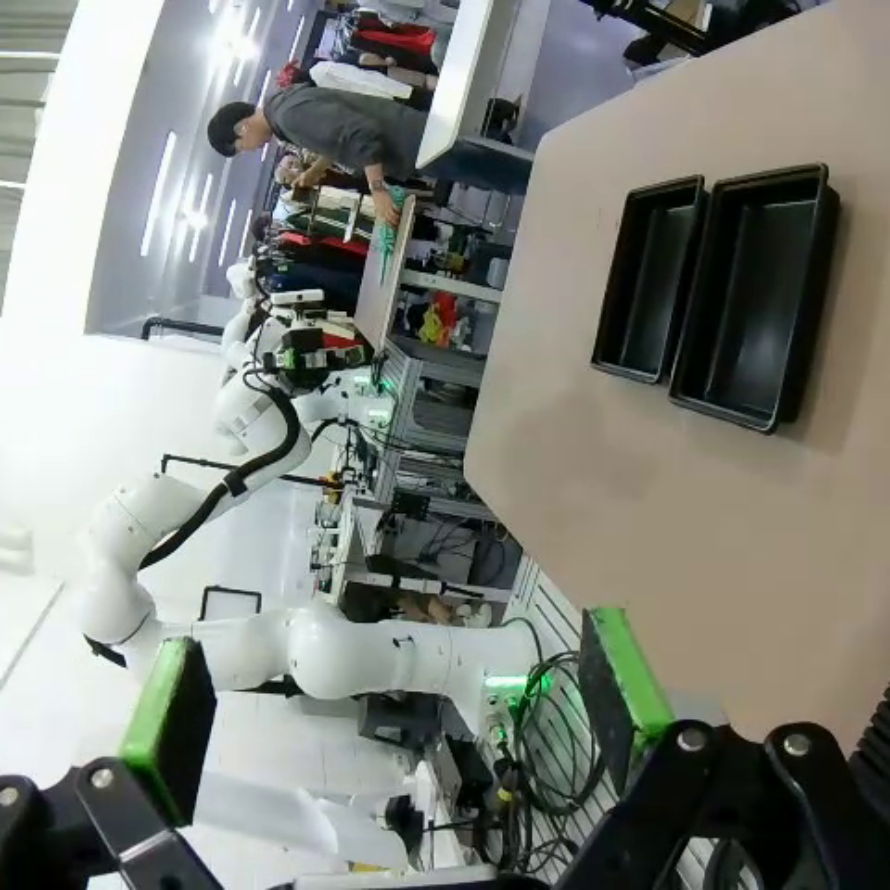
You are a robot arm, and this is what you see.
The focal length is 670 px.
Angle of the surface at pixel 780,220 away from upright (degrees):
90
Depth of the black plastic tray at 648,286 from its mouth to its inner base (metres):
0.030
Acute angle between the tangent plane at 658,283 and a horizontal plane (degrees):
1
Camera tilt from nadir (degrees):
75
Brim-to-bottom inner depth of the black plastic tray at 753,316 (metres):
0.029
